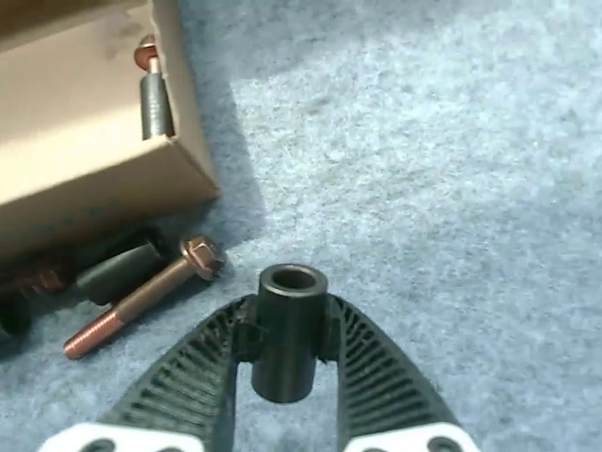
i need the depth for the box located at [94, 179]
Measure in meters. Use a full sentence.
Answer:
The image puts the box located at [94, 179] at a depth of 0.148 meters.
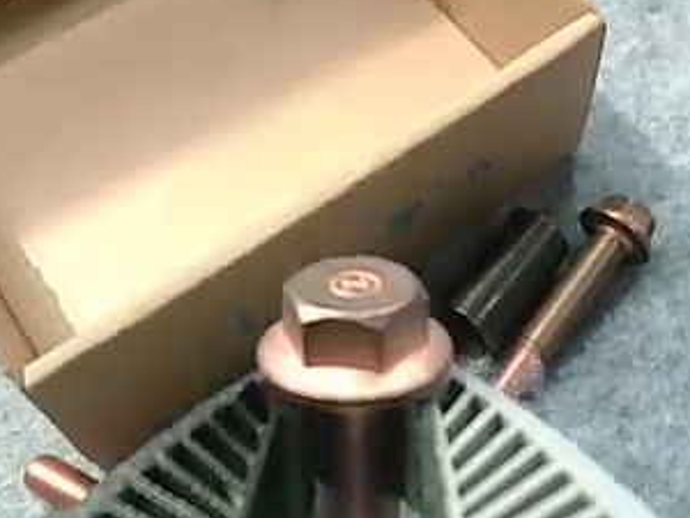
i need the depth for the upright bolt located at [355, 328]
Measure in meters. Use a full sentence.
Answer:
The image puts the upright bolt located at [355, 328] at a depth of 0.116 meters.
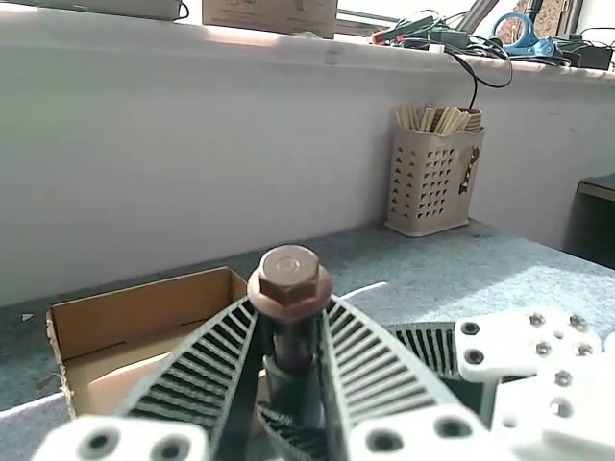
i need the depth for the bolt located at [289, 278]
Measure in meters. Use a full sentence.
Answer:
The image puts the bolt located at [289, 278] at a depth of 0.101 meters.
